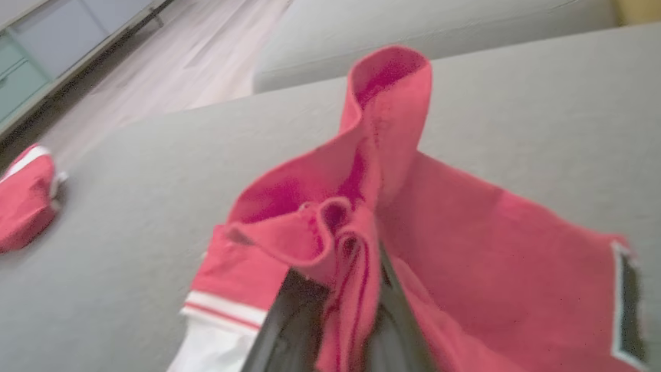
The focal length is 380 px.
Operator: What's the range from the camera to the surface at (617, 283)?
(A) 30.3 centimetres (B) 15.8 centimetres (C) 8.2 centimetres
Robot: (B)
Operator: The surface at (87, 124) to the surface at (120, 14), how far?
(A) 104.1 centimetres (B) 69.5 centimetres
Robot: (A)
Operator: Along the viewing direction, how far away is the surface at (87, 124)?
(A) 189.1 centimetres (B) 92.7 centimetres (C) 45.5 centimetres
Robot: (A)
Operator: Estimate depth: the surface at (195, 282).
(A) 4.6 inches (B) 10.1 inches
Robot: (B)
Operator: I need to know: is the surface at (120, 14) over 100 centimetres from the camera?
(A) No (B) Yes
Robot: (B)
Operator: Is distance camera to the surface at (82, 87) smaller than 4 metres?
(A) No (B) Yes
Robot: (B)
